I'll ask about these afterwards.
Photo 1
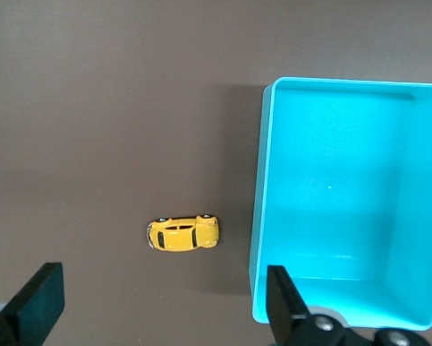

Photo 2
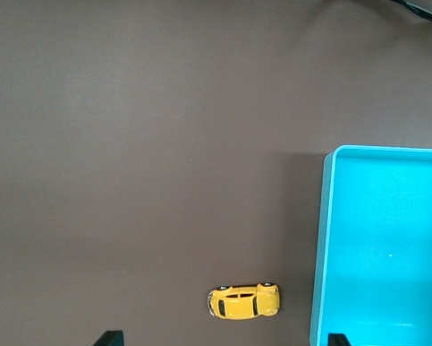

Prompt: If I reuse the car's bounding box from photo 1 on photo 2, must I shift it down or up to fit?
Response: Down.

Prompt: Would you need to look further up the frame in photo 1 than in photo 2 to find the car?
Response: Yes.

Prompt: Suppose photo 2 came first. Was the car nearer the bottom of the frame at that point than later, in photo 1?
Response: Yes.

